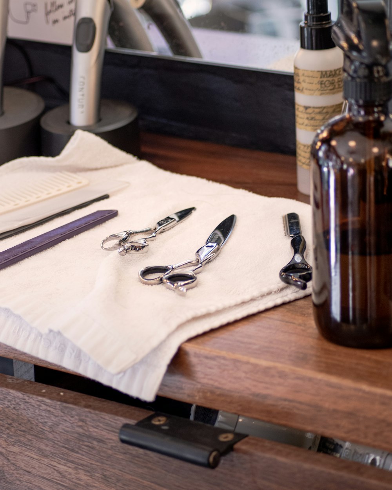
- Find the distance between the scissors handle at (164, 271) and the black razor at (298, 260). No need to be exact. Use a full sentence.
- The black razor at (298, 260) lies at a distance from the scissors handle at (164, 271) of about 14 cm.
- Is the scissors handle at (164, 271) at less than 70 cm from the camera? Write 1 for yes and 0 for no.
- 0
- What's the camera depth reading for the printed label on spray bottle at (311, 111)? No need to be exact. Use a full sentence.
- From the lens, the printed label on spray bottle at (311, 111) is about 108 cm away.
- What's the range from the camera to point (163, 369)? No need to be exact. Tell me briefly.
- The depth at point (163, 369) is 85 cm.
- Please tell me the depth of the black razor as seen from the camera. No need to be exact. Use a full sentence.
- Along the camera's viewing axis, the black razor is 94 cm out.
